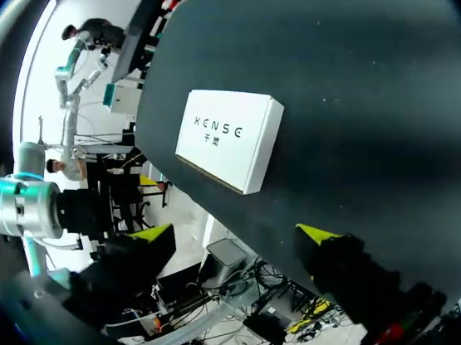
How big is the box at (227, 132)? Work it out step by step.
Real size ≈ 15.1 cm
Opposite edges: (214, 178), (239, 92)
Size in pixels = √((239 - 214)² + (178 - 92)²) = 90 px
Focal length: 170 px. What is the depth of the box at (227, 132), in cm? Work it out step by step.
Distance = focal length × real size / size in pixels = 170 × 15.1 / 90 = 28.5 cm
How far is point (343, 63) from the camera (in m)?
0.185
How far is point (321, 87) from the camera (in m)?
0.213
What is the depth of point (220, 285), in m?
0.983
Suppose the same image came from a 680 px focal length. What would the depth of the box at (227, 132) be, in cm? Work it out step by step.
Distance = focal length × real size / size in pixels = 680 × 15.1 / 90 = 114.1 cm
